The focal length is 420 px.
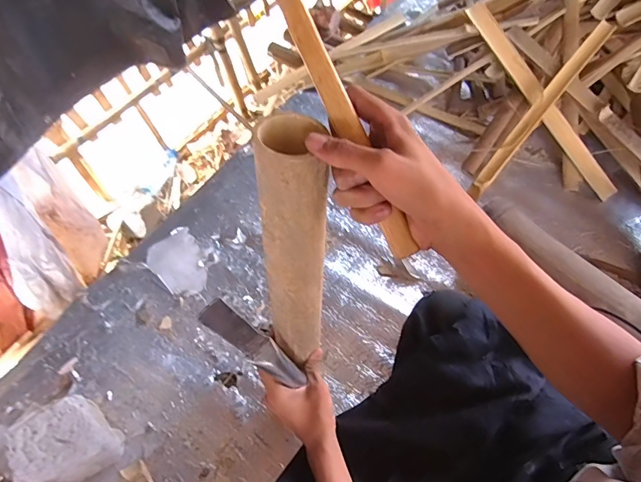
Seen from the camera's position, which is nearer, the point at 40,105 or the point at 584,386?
the point at 584,386

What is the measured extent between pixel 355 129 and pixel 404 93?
87.3cm

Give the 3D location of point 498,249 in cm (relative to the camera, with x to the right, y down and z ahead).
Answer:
(14.4, 0.7, 32.7)

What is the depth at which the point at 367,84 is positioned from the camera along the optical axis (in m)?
1.170

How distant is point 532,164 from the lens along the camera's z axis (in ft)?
3.198

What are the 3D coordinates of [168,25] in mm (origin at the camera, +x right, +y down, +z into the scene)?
(-395, -570, 1246)

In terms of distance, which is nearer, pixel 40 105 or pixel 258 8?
pixel 40 105

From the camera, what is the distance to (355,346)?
0.777m

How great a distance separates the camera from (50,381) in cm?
79.0

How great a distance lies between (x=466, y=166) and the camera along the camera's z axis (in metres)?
0.967

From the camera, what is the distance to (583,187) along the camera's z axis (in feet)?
2.979

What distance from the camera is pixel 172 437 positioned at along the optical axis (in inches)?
28.07

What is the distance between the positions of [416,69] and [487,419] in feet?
3.189

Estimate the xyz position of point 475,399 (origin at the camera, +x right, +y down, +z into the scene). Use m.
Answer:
(0.207, 0.211, 0.525)

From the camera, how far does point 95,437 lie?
0.657 meters

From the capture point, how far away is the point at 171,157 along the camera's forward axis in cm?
171.2

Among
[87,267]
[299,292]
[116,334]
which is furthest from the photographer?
[87,267]

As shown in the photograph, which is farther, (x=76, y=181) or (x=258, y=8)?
(x=258, y=8)

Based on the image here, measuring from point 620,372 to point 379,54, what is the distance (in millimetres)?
972

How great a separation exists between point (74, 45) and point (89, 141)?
35.3cm

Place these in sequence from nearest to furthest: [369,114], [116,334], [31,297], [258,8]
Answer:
[369,114], [116,334], [31,297], [258,8]

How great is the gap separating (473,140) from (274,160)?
0.794 metres

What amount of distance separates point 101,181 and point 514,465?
1.558 meters
